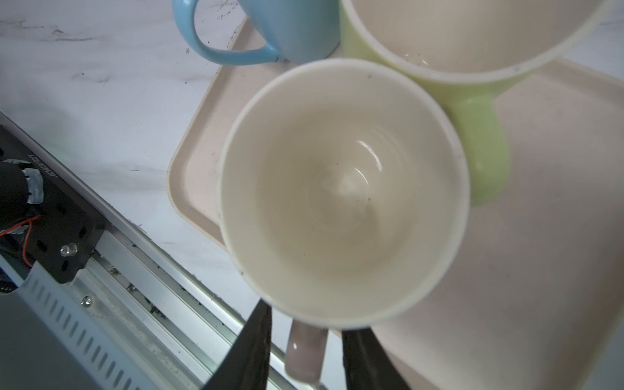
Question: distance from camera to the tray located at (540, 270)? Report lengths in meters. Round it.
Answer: 0.14 meters.

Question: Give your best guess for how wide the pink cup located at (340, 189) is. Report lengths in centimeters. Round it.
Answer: 8 centimeters.

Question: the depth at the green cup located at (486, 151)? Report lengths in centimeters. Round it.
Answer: 7 centimeters.

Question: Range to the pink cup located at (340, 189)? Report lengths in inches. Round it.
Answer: 6 inches.

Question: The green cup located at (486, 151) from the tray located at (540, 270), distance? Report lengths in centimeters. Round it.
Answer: 13 centimeters.

